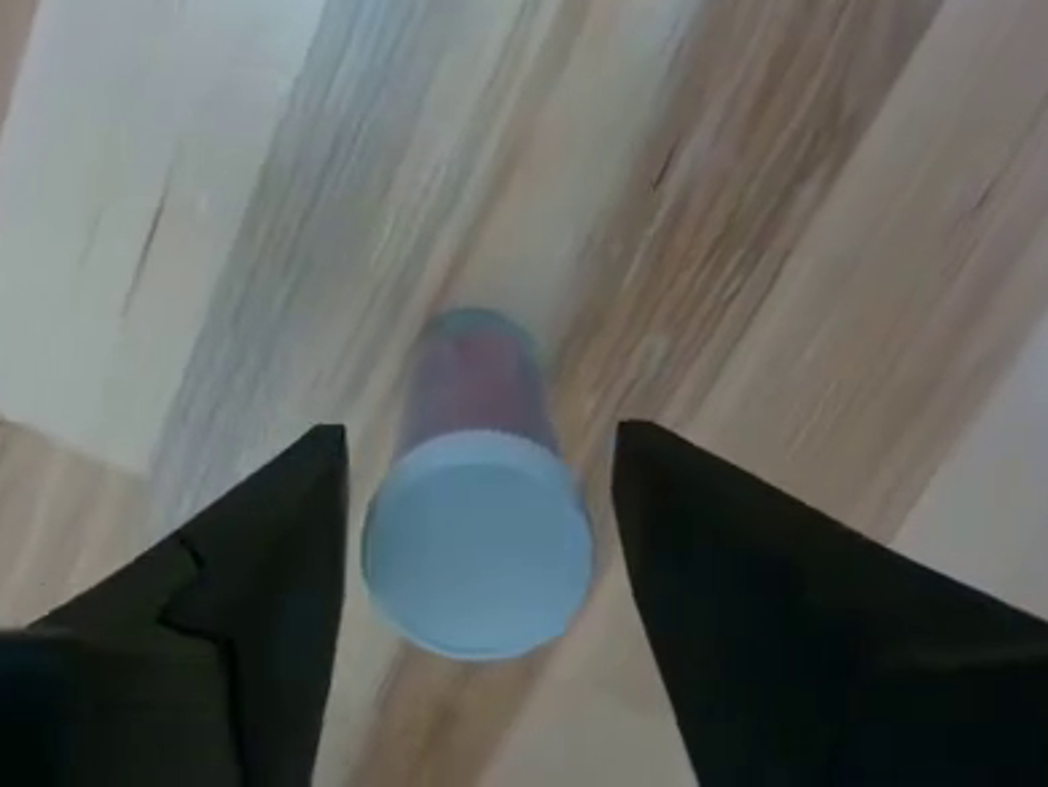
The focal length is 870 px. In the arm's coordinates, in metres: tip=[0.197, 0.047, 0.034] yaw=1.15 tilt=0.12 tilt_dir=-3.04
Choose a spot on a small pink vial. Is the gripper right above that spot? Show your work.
Small pink vial: pixel (474, 495)
Going straight down, the gripper lands at: (481, 464)
Error right in the picture ≈ -0.002 m
Error up in the picture ≈ 0.004 m
Picture right, in the arm's axes = (cos(yaw), sin(yaw)) = (cos(1.15), sin(1.15)) = (0.408, 0.913)
Picture up, in the arm's axes = (-sin(yaw), cos(yaw)) = (-0.913, 0.408)
Move = error right × picture right + error up × picture up = -0.002 × (0.408, 0.913) + 0.004 × (-0.913, 0.408) = (-0.004, 0.000) m
Target = tip + move = (0.197, 0.047) + (-0.004, 0.000) = (0.193, 0.047) m
Length of the move = √((-0.004)² + 0.000²) = 0.004 m
Lined up (within 0.02 m)? 0.004 < 0.02, so yes
